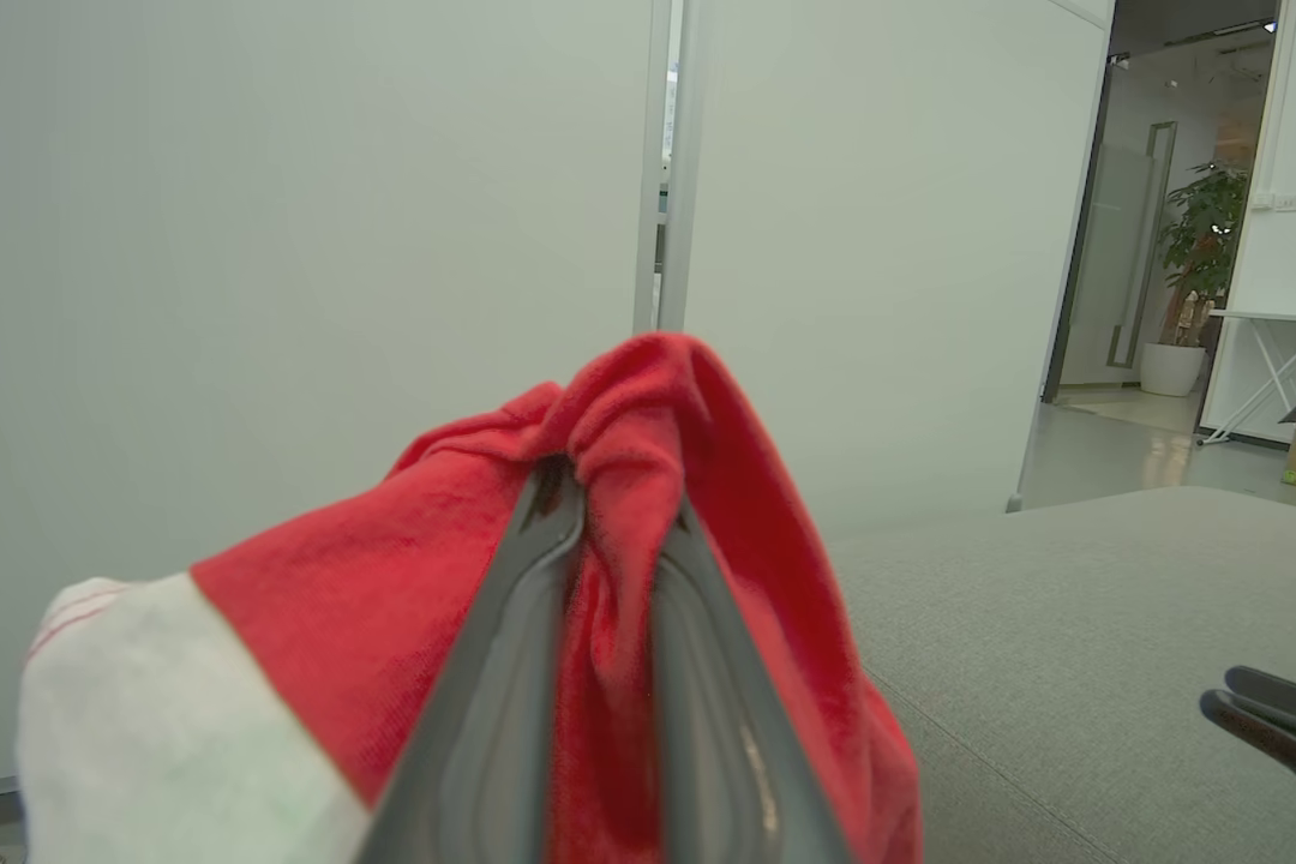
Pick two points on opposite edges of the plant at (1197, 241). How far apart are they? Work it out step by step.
Physical size ~ 130.9 cm
Opposite edges: (1176, 345), (1214, 163)
Size in the image = sqrt((1214 - 1176)**2 + (345 - 163)**2) = 186 px
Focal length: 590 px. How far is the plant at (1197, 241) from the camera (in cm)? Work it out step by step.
Distance from the camera = focal length * physical size / size in the image = 590 * 130.9 / 186 = 415.2 cm
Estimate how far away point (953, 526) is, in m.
0.78
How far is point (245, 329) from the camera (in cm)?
63.0
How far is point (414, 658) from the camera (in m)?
0.08
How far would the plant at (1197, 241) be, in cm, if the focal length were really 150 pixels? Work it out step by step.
Distance from the camera = focal length * physical size / size in the image = 150 * 130.9 / 186 = 105.6 cm
